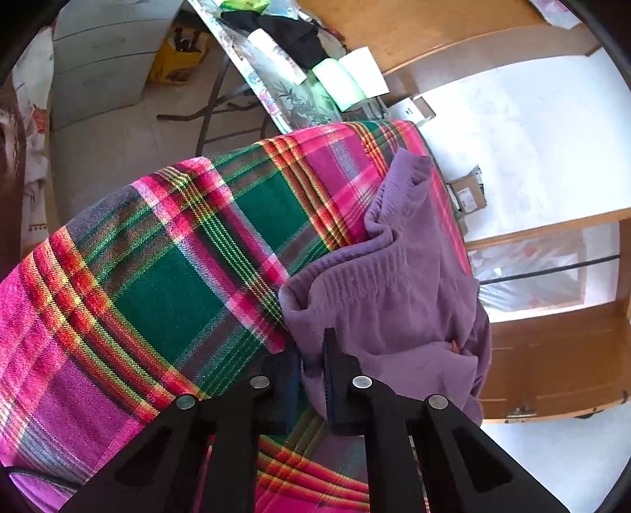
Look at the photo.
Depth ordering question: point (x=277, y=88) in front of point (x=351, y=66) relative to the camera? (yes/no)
Yes.
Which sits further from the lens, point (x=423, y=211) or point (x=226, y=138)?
Point (x=226, y=138).
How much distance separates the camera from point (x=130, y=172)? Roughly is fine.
581 mm.
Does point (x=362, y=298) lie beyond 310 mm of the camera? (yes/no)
No.
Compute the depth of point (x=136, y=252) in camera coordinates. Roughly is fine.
79 mm.
